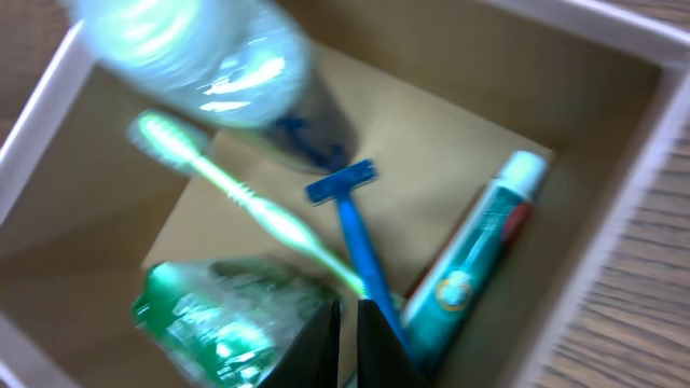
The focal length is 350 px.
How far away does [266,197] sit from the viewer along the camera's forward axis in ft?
0.71

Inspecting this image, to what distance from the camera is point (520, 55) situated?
12.9cm

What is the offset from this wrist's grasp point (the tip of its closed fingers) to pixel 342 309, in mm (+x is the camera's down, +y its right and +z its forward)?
(31, 0, 102)

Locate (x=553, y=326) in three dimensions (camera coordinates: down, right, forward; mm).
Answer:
(34, 54, 88)

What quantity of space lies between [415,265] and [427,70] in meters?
0.10

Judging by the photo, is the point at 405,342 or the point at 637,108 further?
the point at 405,342

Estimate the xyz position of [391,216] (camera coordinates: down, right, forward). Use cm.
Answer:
(1.3, 2.8, 19.8)

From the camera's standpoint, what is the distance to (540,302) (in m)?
0.10

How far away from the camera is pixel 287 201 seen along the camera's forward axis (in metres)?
0.21

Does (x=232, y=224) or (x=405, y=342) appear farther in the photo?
(x=232, y=224)

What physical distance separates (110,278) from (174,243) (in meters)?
0.04

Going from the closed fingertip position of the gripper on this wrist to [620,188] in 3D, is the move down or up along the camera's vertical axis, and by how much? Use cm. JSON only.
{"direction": "up", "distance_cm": 3.6}

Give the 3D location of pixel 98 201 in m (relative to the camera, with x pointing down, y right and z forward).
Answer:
(0.004, -0.122, 0.174)

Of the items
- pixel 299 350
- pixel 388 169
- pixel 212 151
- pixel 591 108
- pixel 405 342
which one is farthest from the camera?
pixel 212 151

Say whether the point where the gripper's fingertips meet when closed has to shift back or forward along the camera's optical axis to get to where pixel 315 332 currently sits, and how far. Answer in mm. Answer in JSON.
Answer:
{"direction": "back", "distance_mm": 23}

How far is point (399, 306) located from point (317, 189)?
0.08m

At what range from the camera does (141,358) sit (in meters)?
0.16

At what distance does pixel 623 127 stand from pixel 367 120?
0.13 m

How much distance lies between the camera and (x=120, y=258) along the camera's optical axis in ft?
0.68

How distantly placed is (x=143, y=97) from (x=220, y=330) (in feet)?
0.38

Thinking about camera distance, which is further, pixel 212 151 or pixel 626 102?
pixel 212 151

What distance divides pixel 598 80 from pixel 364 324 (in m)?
0.12

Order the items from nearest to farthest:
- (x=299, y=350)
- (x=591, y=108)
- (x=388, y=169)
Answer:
1. (x=299, y=350)
2. (x=591, y=108)
3. (x=388, y=169)

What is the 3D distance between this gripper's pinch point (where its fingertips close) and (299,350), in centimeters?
3.1

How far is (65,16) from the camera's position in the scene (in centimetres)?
27.6

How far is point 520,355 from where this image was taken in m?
0.09

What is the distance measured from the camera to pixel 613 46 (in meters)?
0.10
